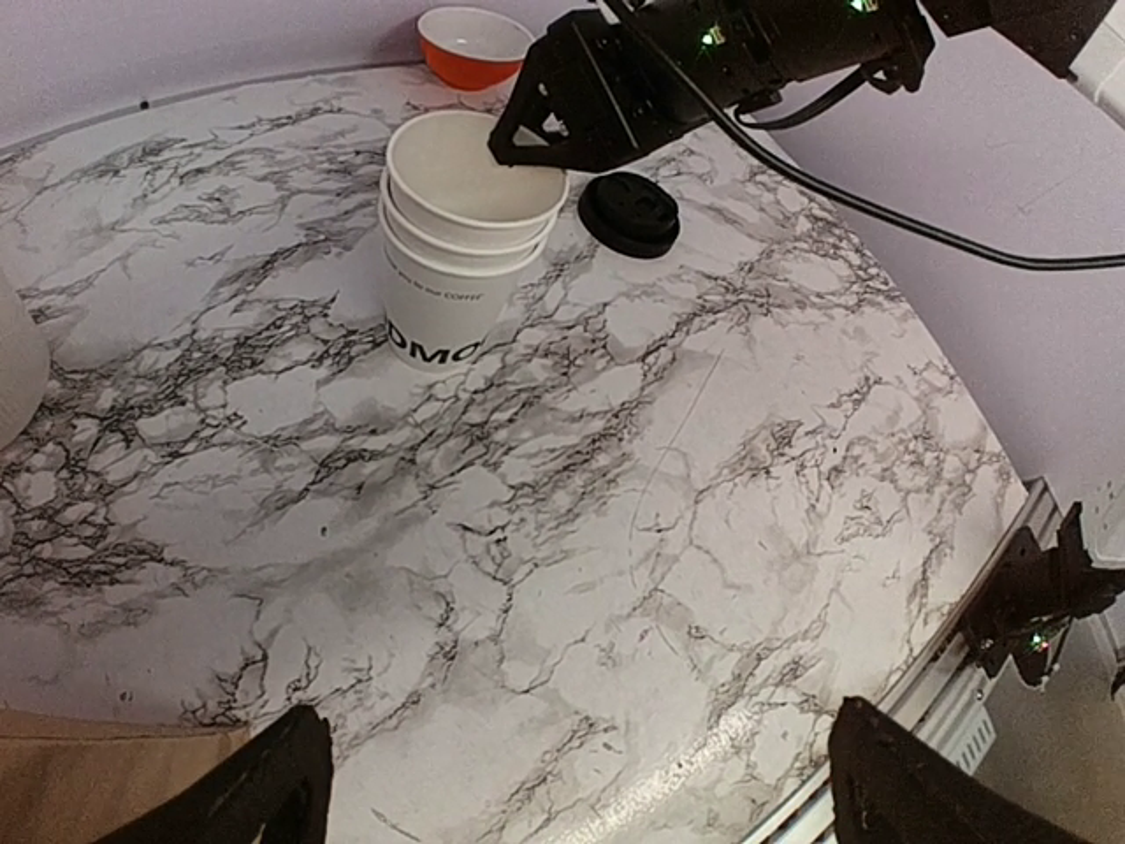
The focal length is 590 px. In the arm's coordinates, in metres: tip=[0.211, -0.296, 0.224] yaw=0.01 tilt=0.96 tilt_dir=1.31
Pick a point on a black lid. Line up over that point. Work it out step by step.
Black lid: at (626, 210)
Spot straight below the gripper: (431, 725)
Error right in the image ≈ 0.118 m
Error up in the image ≈ 0.379 m
Image right, in the arm's axes = (cos(yaw), sin(yaw)) = (cos(0.01), sin(0.01)) = (1.000, 0.010)
Image up, in the arm's axes = (-sin(yaw), cos(yaw)) = (-0.010, 1.000)
Move = error right * image right + error up * image up = 0.118 * (1.000, 0.010) + 0.379 * (-0.010, 1.000) = (0.114, 0.380) m
Goal = tip + move = (0.211, -0.296) + (0.114, 0.380) = (0.325, 0.084) m
Length of the move = sqrt(0.114^2 + 0.380^2) = 0.397 m
Lined up to begin with (within 0.02 m)? 0.397 >= 0.02, so no
